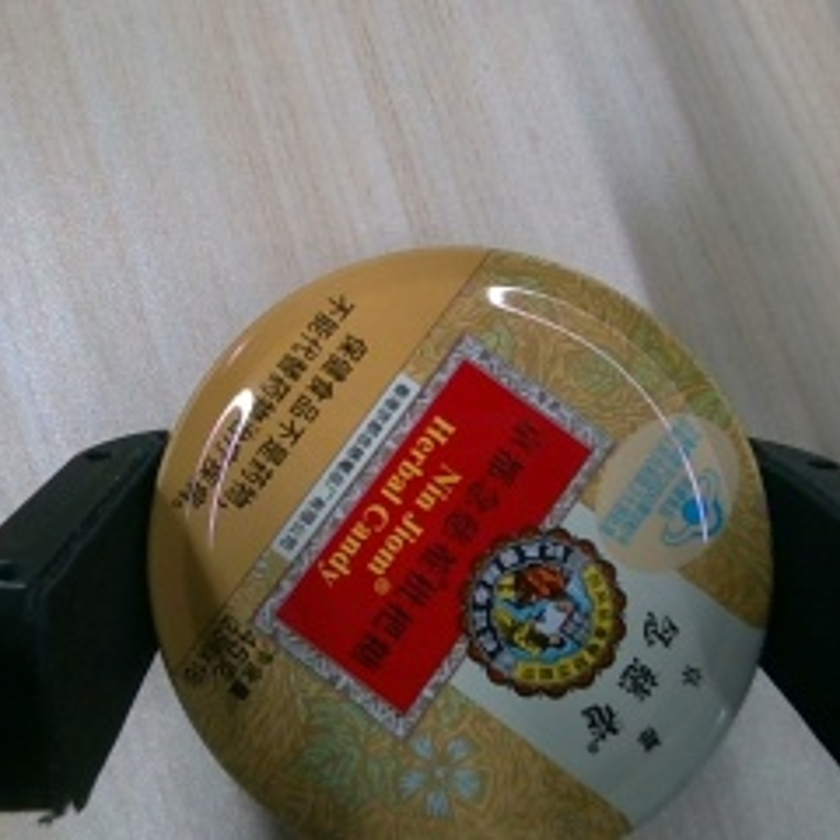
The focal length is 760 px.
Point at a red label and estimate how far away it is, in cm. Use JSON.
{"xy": [470, 481], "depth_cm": 8.6}
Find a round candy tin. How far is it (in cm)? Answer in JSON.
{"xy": [460, 565], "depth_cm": 8.5}
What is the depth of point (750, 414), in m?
0.111
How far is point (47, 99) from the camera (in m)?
0.118
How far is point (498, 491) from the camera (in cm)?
8.6
